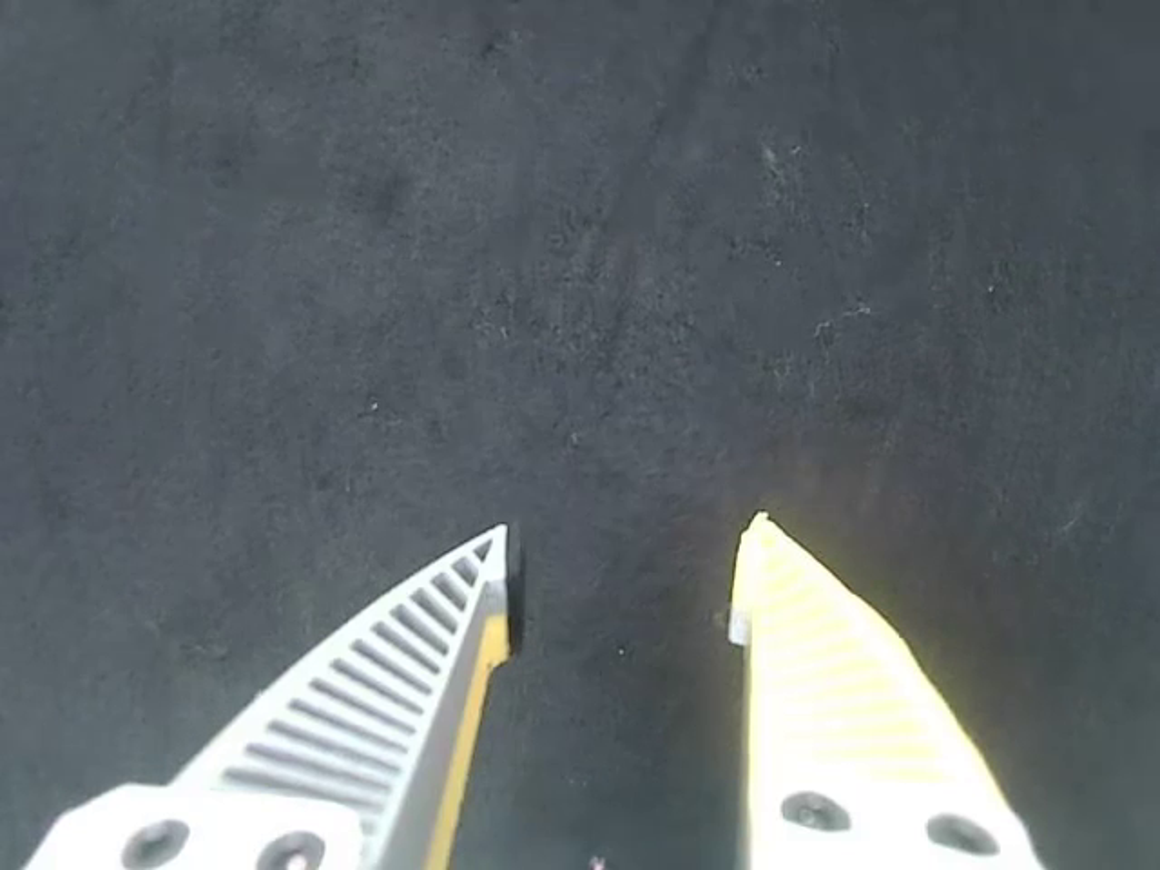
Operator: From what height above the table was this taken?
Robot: About 17.9 cm
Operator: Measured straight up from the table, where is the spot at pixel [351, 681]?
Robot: About 7.9 cm
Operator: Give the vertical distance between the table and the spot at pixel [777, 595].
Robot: About 6.9 cm
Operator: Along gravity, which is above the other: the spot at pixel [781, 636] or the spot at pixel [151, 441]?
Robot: The spot at pixel [781, 636]
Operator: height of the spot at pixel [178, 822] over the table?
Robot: About 9.9 cm
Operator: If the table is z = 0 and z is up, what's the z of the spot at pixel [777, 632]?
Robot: About 7.6 cm
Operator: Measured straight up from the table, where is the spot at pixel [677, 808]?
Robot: About 0.0 cm
